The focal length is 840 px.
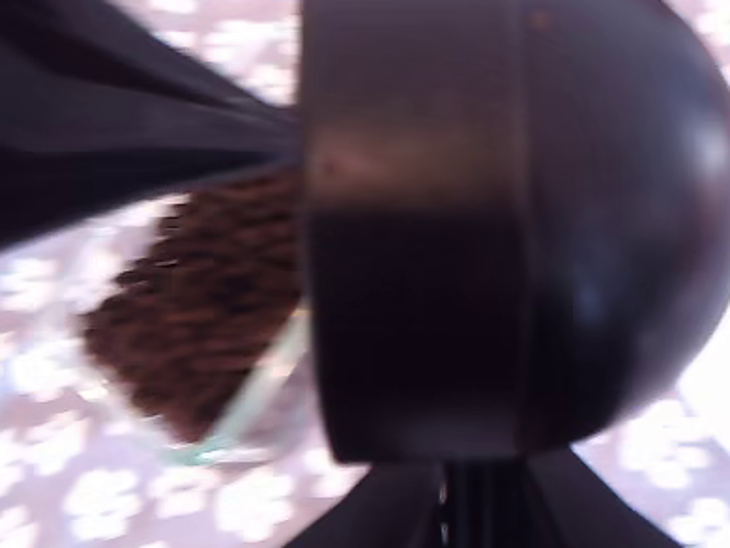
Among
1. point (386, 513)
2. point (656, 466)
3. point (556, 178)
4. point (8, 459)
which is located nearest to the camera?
point (556, 178)

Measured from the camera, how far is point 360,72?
2.42 inches

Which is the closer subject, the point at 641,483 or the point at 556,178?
the point at 556,178

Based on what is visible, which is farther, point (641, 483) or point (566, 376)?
point (641, 483)

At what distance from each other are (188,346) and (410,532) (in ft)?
0.967

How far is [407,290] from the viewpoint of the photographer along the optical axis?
6.0cm

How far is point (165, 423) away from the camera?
0.365 meters

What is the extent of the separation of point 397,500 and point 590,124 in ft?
0.175

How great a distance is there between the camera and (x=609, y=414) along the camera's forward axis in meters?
0.069

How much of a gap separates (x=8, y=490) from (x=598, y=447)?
0.933 feet

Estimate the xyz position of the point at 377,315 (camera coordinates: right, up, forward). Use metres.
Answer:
(0.001, -0.003, 0.061)

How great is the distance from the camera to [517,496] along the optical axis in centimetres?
10.1

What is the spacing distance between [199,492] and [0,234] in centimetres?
21.7

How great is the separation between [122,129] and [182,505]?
0.806 feet

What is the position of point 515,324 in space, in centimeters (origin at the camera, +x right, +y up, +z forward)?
(1.1, -0.4, 6.1)

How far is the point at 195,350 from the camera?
0.372 meters

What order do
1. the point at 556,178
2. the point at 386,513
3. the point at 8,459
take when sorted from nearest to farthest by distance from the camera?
1. the point at 556,178
2. the point at 386,513
3. the point at 8,459

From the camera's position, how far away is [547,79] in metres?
0.060

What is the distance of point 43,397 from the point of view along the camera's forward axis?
44.7cm

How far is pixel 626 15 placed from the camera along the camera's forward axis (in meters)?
0.066

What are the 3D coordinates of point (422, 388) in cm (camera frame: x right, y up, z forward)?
(0.4, -0.9, 6.3)

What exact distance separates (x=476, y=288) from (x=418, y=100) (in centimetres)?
1.4

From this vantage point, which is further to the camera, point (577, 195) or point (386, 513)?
point (386, 513)
